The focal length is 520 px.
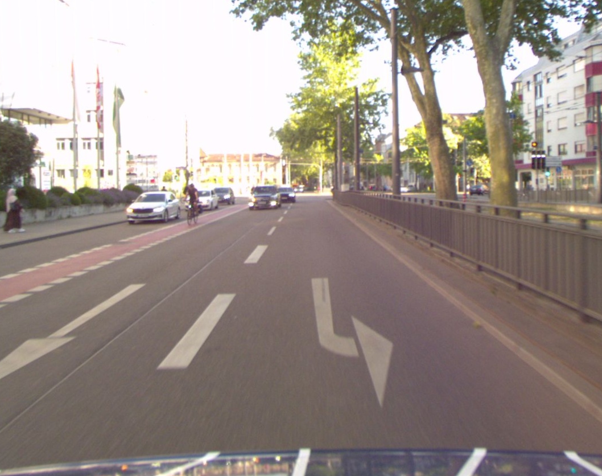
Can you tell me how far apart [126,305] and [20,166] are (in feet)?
54.6

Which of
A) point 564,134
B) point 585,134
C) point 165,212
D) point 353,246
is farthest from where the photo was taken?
point 564,134

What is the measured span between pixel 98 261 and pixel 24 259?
2.48 metres

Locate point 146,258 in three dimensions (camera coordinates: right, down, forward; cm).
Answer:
(-370, 47, 1261)

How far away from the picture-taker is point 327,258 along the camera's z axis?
38.3 ft

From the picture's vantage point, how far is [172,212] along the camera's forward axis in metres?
24.8

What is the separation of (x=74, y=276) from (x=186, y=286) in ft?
9.73

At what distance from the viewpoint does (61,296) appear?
28.2ft

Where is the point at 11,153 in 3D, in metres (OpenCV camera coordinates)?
(-11.92, -3.53, 21.25)

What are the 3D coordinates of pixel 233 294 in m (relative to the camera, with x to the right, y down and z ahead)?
(-1.04, 0.84, 8.21)

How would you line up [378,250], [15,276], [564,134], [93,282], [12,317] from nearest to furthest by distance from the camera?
[12,317] < [93,282] < [15,276] < [378,250] < [564,134]

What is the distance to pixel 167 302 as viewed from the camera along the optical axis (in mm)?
7745

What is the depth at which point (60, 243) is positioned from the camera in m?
16.9

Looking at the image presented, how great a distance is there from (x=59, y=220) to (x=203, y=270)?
17188 millimetres

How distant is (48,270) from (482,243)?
9.00m

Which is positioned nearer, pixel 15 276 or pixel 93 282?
pixel 93 282

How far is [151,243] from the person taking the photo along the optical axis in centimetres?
1583

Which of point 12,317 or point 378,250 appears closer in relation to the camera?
point 12,317

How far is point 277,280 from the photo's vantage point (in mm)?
9122

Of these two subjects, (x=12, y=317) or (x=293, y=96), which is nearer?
(x=12, y=317)

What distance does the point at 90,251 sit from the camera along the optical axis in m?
14.5

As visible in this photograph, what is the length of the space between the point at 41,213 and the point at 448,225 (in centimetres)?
1995

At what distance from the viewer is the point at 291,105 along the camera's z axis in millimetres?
43812
